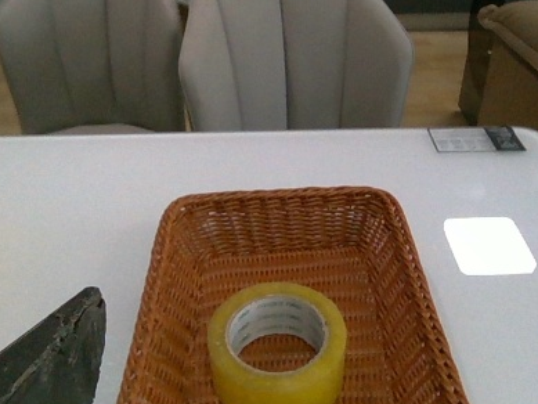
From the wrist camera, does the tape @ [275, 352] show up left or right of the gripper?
left
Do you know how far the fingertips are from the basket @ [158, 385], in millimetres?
359
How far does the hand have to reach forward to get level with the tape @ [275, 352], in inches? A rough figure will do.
10
